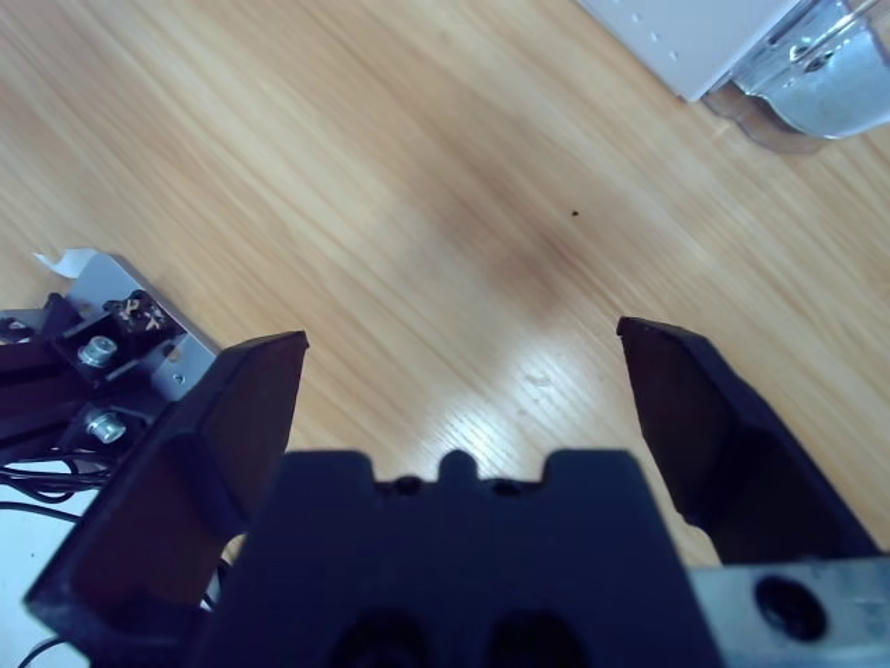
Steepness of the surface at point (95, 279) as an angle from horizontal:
2°
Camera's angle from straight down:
8°
